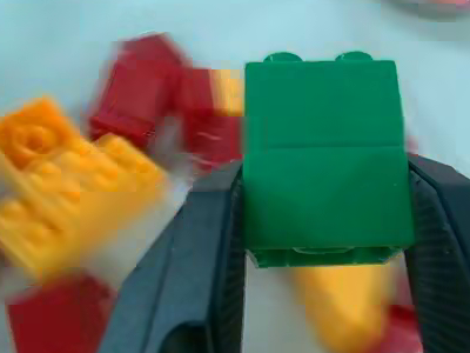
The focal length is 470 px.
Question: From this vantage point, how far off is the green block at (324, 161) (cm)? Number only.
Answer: 8.9

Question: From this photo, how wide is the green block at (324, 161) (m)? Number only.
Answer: 0.031

